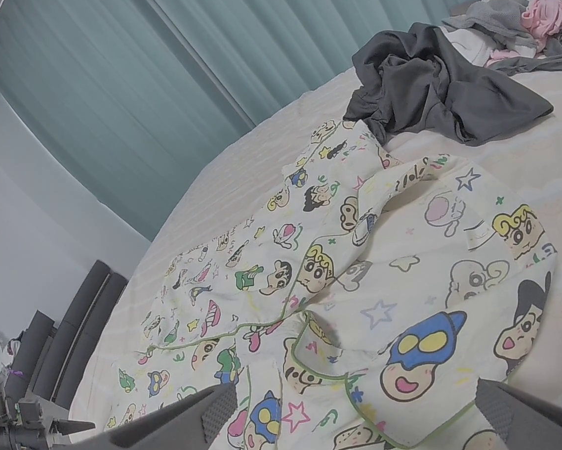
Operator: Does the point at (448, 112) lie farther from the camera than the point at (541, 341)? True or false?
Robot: true
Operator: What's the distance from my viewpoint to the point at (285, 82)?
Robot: 1.408 m
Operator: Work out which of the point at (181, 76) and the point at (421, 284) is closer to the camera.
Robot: the point at (421, 284)
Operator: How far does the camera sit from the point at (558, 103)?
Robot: 0.170 m
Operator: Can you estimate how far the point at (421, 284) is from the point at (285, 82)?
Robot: 1.519 m
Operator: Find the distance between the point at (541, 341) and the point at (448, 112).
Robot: 0.257 m
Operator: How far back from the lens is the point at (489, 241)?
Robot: 0.142 m
